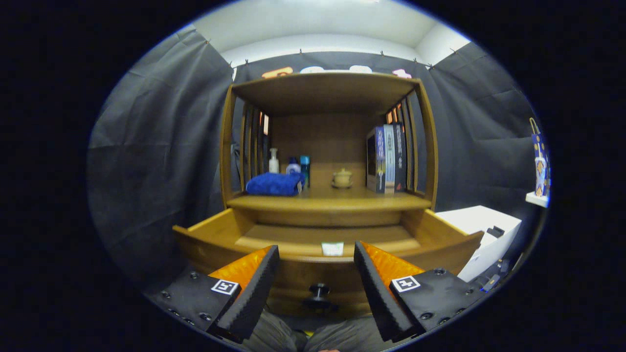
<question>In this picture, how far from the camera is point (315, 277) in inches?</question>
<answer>6.3in</answer>
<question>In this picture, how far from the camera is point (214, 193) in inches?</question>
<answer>40.4in</answer>
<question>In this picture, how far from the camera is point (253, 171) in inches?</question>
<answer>23.1in</answer>
